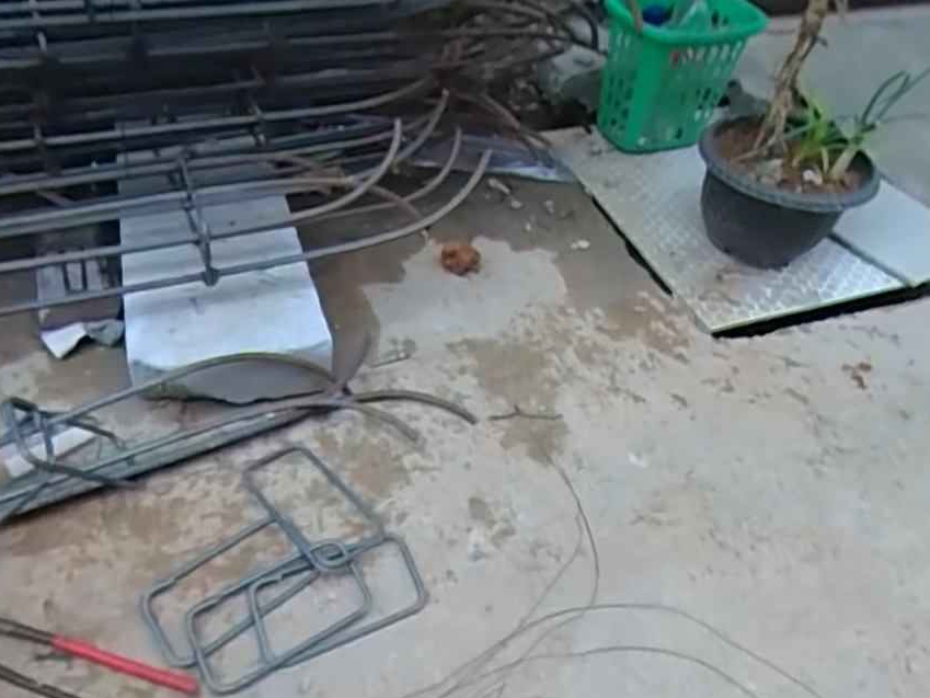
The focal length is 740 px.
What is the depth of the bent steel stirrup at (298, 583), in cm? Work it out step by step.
Opposite edges: (191, 656), (412, 558)
Actual span ≈ 20.4 cm
Span in the image = √((412 - 191)² + (656 - 558)²) = 242 px
Distance from the camera = focal length × actual span / span in the image = 740 × 20.4 / 242 = 62.4 cm
